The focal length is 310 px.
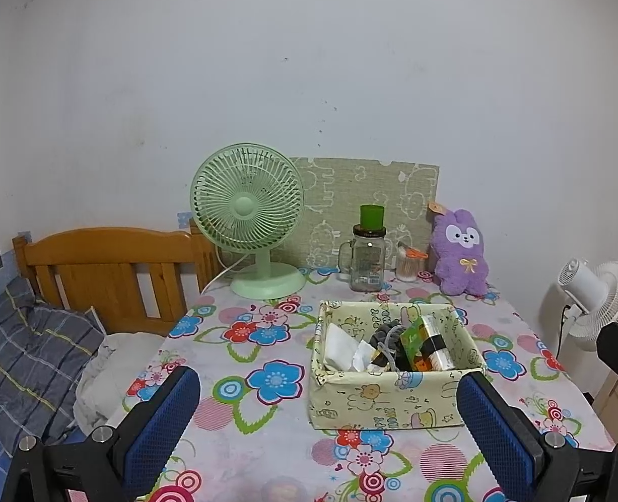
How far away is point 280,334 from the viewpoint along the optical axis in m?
0.525

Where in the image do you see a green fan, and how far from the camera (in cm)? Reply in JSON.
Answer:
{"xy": [251, 218], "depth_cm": 55.0}

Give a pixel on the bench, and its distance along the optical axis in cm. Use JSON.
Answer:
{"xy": [273, 473], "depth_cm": 26.6}

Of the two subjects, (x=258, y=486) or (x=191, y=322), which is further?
(x=191, y=322)

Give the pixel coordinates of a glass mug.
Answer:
(367, 259)

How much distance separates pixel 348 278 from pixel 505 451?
688 mm

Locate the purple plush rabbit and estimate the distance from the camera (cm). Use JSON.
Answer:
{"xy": [462, 254], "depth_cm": 64.8}

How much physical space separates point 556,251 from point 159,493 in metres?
1.095

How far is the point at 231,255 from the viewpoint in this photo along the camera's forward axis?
0.821 meters

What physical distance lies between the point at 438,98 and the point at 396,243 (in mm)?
394

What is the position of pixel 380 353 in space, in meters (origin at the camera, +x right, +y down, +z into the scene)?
(0.087, 0.126, 0.360)

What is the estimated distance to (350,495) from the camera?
0.237 meters

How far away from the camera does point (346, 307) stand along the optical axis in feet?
1.394

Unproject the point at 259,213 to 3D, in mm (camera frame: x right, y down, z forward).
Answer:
(-89, -67, 549)

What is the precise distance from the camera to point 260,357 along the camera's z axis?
46.2 centimetres

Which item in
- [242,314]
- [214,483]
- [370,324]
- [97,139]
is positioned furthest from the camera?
[97,139]

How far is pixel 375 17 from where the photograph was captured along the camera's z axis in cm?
59.3

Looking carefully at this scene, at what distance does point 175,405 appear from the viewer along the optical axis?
0.279ft

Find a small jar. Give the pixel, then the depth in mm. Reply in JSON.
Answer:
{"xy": [408, 265], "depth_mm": 711}

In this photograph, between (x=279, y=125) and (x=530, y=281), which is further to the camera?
(x=530, y=281)

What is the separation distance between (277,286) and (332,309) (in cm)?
26.4

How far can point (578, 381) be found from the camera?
0.898 m
